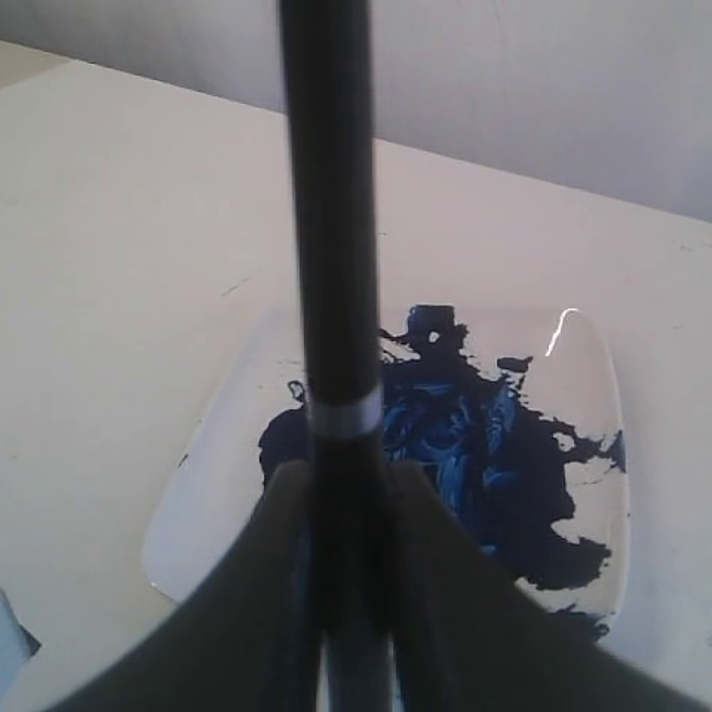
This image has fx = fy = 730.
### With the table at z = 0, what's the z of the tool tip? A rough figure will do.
approximately 0.22 meters

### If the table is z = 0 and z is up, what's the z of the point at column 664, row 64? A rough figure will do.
approximately 0.09 meters

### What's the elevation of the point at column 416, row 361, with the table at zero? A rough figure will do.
approximately 0.00 meters

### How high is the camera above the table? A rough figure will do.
approximately 0.32 meters

